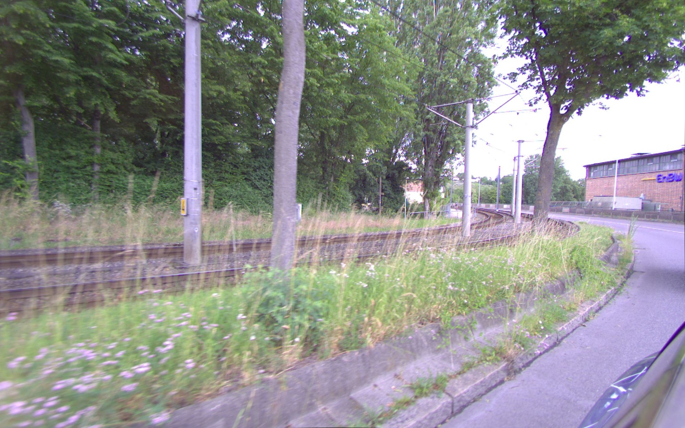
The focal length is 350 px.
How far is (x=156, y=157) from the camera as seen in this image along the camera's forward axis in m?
16.8

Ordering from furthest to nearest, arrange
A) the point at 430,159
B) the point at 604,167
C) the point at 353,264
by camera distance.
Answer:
1. the point at 604,167
2. the point at 430,159
3. the point at 353,264

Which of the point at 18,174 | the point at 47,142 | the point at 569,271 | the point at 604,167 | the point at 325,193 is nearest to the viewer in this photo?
the point at 569,271

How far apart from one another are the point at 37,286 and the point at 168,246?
503 centimetres

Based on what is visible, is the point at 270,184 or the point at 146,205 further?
the point at 270,184

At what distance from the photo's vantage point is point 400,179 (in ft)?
132

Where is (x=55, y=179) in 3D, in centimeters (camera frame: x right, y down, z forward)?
(-1062, -110, 1333)

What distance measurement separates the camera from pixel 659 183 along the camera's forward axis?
50116 millimetres

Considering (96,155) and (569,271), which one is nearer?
(569,271)

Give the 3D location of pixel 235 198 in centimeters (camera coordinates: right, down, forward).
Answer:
(-532, -58, 1843)

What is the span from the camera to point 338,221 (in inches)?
757

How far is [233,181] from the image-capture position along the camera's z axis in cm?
1832

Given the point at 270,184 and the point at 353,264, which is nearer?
the point at 353,264

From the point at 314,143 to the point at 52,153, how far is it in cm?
1429

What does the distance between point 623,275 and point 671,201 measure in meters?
52.0

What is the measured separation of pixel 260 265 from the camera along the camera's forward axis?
8.16m

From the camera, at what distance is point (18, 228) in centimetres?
1117

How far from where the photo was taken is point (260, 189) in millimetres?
19510

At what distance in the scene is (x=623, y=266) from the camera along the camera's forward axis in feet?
27.6

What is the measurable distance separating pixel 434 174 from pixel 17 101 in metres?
29.4

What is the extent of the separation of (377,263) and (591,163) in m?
74.9

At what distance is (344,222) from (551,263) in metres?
13.9

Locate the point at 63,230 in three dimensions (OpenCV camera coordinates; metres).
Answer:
(-9.09, 0.66, 11.74)
